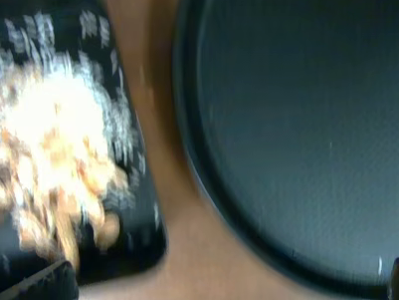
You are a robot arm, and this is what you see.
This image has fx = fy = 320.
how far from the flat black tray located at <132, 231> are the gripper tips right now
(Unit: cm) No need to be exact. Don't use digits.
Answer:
Sixteen centimetres
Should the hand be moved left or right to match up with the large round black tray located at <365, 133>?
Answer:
Right
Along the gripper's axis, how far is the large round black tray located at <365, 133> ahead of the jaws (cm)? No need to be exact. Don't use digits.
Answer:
Sixteen centimetres
